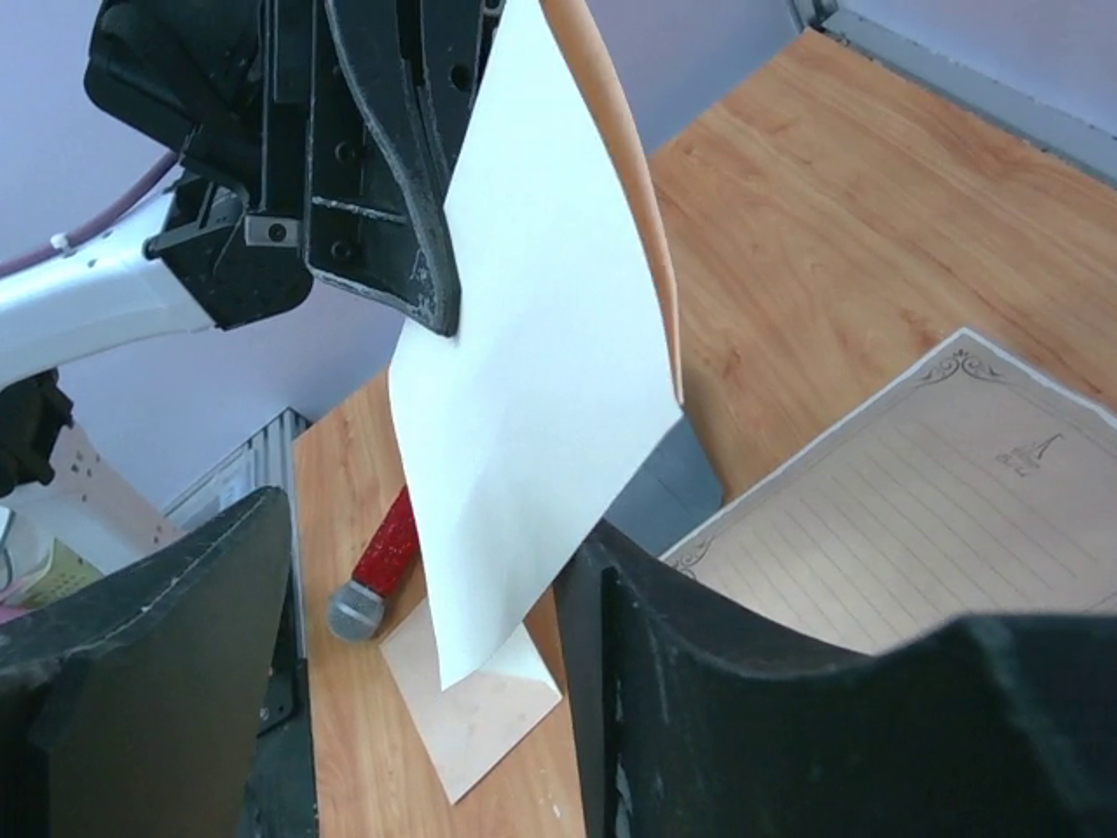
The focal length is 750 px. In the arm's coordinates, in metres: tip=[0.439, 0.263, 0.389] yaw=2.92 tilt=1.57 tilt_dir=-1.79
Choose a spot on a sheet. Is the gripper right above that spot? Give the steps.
Sheet: at (981, 498)
Spot straight below the gripper: (480, 550)
Offset right in the picture ≈ 0.116 m
Offset up in the picture ≈ 0.150 m
Picture right, in the arm's axes = (cos(yaw), sin(yaw)) = (cos(2.92), sin(2.92)) = (-0.976, 0.220)
Picture up, in the arm's axes = (-sin(yaw), cos(yaw)) = (-0.220, -0.976)
Move = offset right · picture right + offset up · picture up = 0.116 · (-0.976, 0.220) + 0.150 · (-0.220, -0.976) = (-0.146, -0.121) m
New position = tip + move = (0.439, 0.263) + (-0.146, -0.121) = (0.293, 0.142) m
Distance to move = √((-0.146)² + (-0.121)²) = 0.190 m
Lined up (within 0.02 m)? 0.190 ≥ 0.02, so no
